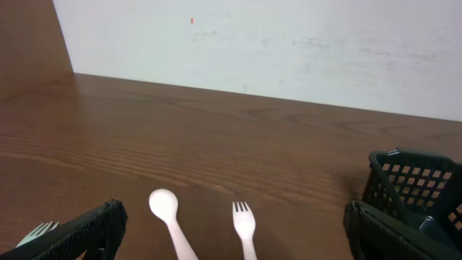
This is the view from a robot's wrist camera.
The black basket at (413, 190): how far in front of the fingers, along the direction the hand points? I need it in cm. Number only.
16.0
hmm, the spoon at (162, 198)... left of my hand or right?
left
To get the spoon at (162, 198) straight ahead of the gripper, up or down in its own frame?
down
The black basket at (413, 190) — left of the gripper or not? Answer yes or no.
no
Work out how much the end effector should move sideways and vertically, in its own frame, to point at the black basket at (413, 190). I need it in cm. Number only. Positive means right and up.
(22.8, -12.4)
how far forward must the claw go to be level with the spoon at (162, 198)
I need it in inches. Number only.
6.2
